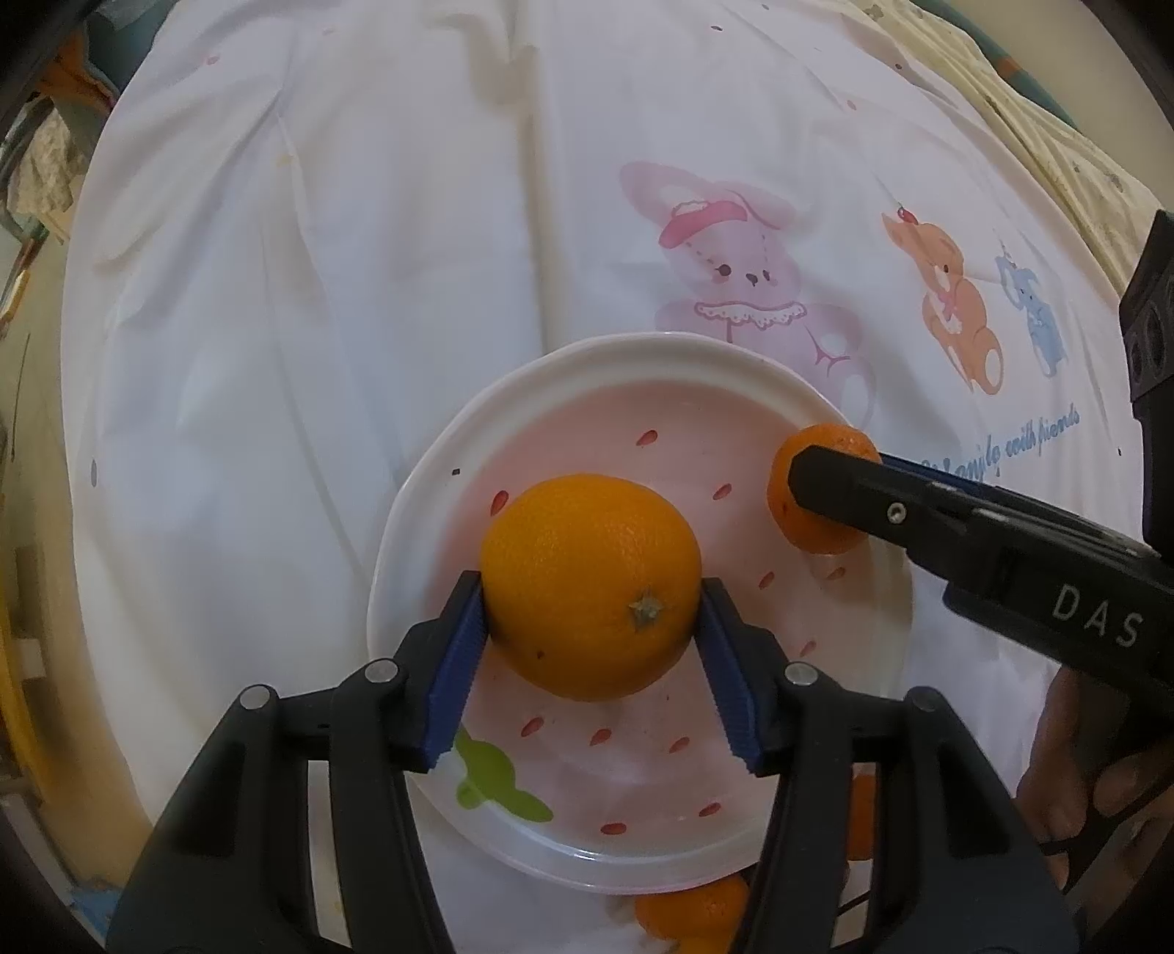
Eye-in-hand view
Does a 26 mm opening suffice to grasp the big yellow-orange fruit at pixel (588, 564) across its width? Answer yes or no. No.
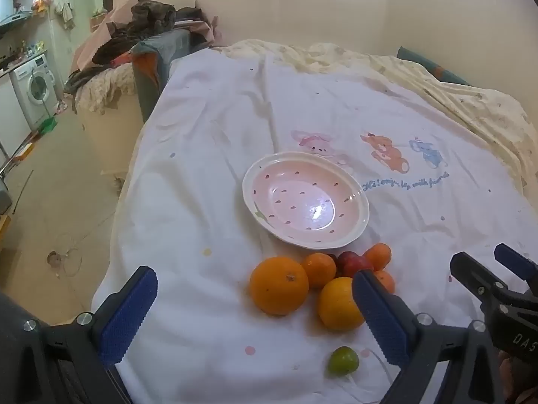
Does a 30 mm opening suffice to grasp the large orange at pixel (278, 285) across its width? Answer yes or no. No.
